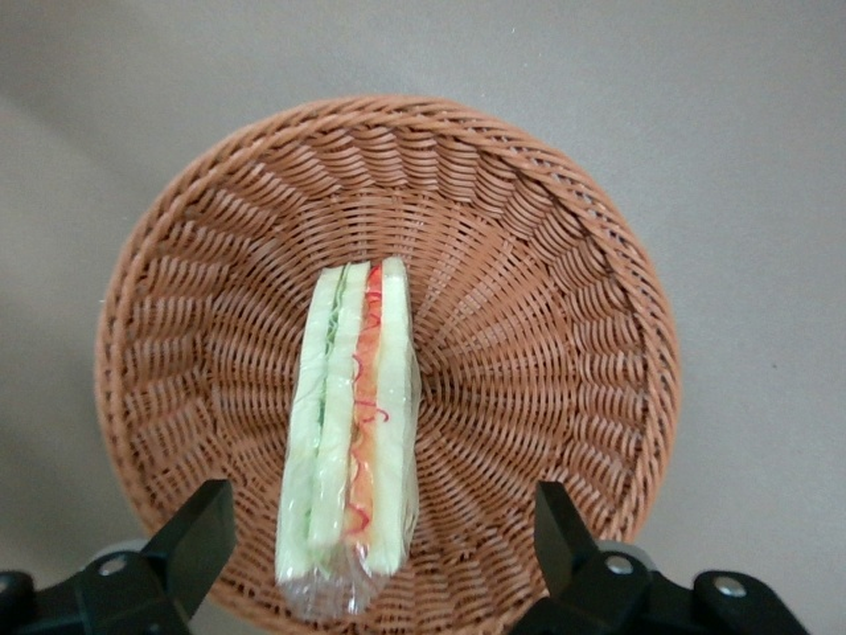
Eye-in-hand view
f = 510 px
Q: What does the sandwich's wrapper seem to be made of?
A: It seems to be made of thin, clear plastic.
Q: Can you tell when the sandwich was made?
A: No, I can't tell from the photo when the sandwich was made.
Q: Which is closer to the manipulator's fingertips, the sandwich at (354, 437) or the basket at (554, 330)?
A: The sandwich, it's closer.
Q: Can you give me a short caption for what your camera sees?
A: A wrapped sandwich lies in a round woven basket, with black gripper fingers reaching in from below.
